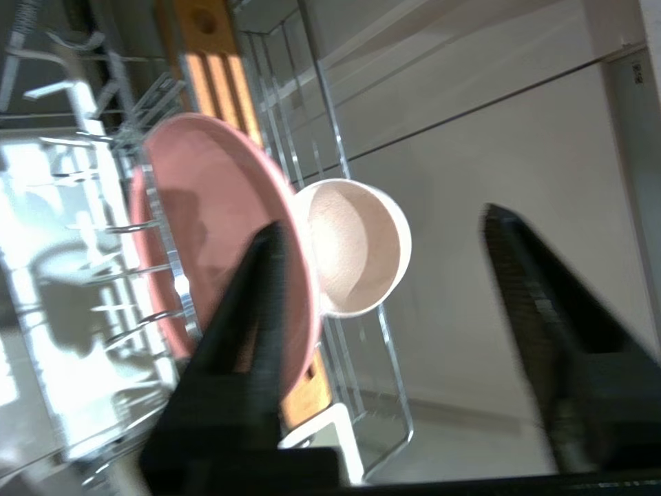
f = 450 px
[request] In this picture, how far from the camera is the point at (19,397)? Give it in inches.
[reply] The depth of the point at (19,397) is 27.4 inches.
[request] Which of the two, the point at (177,339) or the point at (657,137), is further from the camera?
[reply] For the point at (177,339) versus the point at (657,137), the deeper object is the point at (177,339).
[request] Distance from camera to the point at (217,50): does it exceed 8.9 inches?
[reply] yes
[request] Tell me how far into the scene the point at (193,256) sits, measured from the camera. Give it in inches.
[reply] From the viewpoint of this photo, the point at (193,256) is 13.9 inches away.
